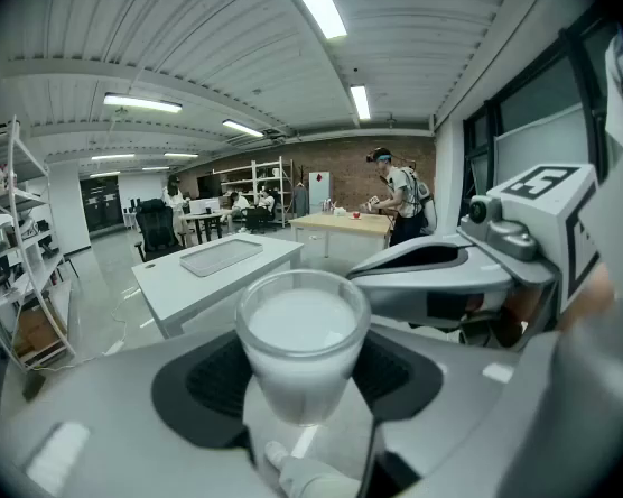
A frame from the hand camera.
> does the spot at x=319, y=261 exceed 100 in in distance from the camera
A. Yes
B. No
B. No
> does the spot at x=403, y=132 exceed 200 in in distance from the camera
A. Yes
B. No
B. No
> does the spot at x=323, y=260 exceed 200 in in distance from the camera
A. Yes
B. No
B. No
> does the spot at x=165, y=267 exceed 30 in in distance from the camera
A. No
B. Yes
A. No
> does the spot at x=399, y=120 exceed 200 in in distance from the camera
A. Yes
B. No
B. No
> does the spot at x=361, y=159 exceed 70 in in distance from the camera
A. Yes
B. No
A. Yes
